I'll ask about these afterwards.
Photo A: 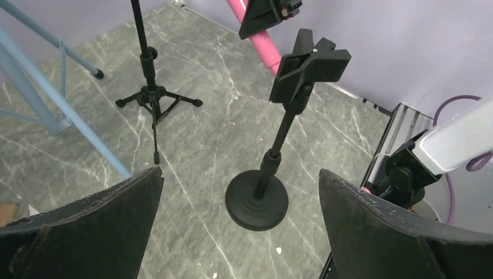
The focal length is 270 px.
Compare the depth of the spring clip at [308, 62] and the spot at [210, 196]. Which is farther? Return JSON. {"result": "spot at [210, 196]"}
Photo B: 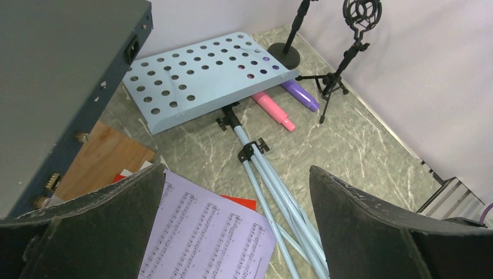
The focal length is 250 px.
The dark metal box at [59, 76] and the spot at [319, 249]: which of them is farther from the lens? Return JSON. {"result": "spot at [319, 249]"}
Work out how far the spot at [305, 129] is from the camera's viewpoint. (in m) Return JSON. {"result_m": 0.680}
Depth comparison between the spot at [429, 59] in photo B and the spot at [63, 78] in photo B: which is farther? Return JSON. {"result": "spot at [429, 59] in photo B"}
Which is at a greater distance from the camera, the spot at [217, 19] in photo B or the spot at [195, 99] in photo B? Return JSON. {"result": "spot at [217, 19] in photo B"}
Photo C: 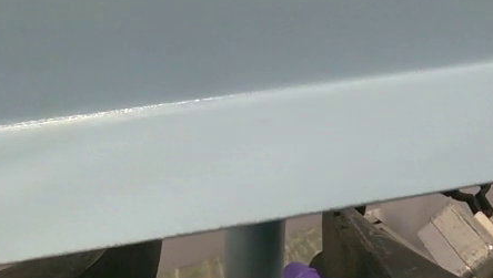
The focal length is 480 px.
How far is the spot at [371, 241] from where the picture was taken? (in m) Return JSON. {"result_m": 0.100}
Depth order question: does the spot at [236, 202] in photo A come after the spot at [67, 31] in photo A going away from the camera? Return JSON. {"result": false}
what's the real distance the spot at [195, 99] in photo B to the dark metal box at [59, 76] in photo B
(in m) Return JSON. {"result_m": 0.339}
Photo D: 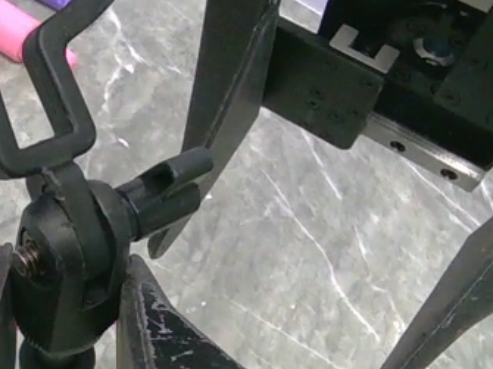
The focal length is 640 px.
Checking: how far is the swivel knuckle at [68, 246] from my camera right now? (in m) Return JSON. {"result_m": 0.111}
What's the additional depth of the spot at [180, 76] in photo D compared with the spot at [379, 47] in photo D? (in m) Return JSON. {"result_m": 0.259}
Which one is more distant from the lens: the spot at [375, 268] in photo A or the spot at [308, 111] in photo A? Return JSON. {"result": "spot at [308, 111] in photo A"}
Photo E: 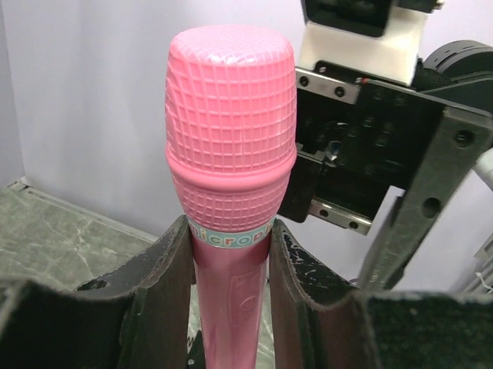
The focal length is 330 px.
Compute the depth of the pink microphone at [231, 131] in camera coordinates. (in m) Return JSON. {"result_m": 0.094}
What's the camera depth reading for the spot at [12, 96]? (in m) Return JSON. {"result_m": 0.684}
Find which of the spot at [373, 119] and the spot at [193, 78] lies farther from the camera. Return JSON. {"result": "spot at [373, 119]"}
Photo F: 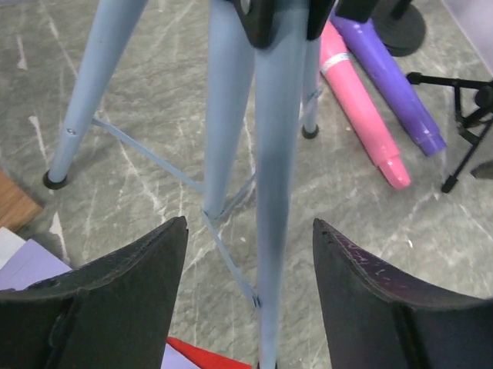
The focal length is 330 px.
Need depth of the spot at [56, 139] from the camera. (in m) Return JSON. {"result_m": 0.354}
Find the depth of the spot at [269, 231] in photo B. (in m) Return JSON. {"result_m": 0.524}
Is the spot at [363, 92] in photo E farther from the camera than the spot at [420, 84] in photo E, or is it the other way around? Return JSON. {"result": "spot at [420, 84] in photo E"}
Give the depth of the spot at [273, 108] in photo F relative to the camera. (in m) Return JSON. {"result_m": 0.095}
